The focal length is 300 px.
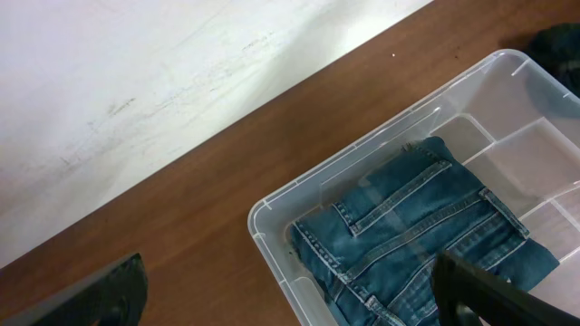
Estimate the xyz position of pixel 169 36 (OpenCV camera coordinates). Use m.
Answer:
(-0.136, -0.144, 0.331)

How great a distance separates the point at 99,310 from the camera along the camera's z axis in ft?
0.241

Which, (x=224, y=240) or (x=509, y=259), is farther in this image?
(x=224, y=240)

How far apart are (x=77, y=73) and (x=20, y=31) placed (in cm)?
5.9

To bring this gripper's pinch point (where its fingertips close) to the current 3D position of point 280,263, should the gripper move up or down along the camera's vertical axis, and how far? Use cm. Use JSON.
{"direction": "down", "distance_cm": 7.6}

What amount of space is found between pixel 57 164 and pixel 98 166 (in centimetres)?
5.2

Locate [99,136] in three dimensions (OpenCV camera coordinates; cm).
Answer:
(-25.6, -3.7, 39.1)

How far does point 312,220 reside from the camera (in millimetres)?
372

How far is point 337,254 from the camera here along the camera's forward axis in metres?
0.334

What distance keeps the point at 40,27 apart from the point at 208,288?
1.246ft

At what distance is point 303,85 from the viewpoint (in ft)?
1.774

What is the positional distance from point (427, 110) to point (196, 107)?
0.328m

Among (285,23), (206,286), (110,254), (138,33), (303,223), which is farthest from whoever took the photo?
(110,254)

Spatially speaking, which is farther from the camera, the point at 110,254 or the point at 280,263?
the point at 110,254

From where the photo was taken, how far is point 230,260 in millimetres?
460

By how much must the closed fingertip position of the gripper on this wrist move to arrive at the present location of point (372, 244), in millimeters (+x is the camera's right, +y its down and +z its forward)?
(97, 59, 244)

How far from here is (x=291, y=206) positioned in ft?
1.265

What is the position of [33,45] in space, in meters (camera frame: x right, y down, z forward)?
(-0.235, -0.108, 0.266)

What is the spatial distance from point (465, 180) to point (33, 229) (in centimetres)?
64.2

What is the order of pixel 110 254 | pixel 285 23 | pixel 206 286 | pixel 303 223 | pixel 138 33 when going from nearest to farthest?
pixel 138 33 < pixel 303 223 < pixel 285 23 < pixel 206 286 < pixel 110 254

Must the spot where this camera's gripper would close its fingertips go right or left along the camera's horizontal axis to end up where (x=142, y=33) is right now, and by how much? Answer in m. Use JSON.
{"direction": "left", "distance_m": 0.156}

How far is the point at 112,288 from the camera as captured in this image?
7.8 centimetres

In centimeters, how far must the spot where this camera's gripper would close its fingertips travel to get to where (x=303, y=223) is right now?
28.4

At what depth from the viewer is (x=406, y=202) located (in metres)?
0.348

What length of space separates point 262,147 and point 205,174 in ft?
0.361

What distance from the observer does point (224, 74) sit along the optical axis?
426 millimetres

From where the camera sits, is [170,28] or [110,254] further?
[110,254]
